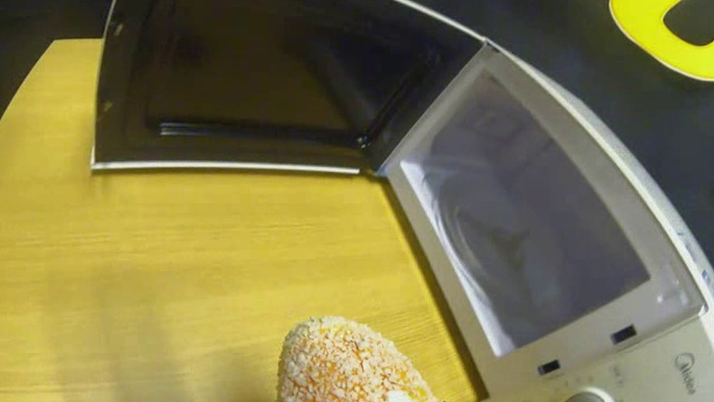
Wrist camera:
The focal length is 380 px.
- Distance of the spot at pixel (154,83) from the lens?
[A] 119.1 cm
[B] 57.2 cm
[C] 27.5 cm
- C
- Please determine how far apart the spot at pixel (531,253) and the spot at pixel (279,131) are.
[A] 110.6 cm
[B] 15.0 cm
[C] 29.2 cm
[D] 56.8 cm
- C
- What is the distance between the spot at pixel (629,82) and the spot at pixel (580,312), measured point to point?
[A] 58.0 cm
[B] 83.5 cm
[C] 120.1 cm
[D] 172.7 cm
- A
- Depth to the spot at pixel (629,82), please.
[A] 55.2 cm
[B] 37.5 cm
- A
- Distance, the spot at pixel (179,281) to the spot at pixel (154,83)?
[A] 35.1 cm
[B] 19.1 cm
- B
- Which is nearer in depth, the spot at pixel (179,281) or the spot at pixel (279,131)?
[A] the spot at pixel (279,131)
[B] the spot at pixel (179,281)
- B
